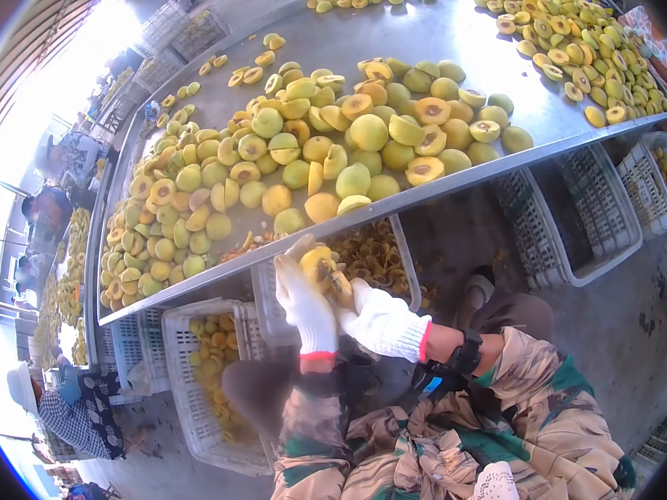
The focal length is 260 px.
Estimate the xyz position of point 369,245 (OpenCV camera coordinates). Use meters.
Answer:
(0.092, -0.013, 0.660)

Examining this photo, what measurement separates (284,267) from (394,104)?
367 millimetres

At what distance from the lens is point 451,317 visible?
0.660m

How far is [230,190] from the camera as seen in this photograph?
45.8cm

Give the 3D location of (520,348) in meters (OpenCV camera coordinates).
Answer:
(0.206, 0.110, 0.212)

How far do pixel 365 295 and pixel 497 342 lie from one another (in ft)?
0.542

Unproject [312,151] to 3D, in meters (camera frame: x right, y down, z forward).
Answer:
(-0.038, -0.174, 0.427)

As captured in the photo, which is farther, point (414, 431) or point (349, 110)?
point (349, 110)

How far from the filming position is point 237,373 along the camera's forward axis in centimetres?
45.4

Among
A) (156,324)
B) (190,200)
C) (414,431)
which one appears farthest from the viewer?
(156,324)

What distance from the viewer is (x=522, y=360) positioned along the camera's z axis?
20.9 cm

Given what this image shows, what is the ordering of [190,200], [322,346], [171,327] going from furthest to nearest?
[171,327], [190,200], [322,346]

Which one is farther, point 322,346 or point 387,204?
point 387,204

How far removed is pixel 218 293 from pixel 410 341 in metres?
0.834

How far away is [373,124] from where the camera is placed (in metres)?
0.369

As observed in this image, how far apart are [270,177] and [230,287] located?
56.5cm

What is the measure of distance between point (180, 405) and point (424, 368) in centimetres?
75.9

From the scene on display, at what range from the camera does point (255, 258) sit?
1.294 feet

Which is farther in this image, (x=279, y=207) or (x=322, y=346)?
(x=279, y=207)

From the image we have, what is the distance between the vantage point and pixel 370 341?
263 millimetres

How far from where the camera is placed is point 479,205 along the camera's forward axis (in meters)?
0.700

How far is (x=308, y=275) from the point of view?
0.306 metres

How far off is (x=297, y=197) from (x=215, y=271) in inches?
7.81
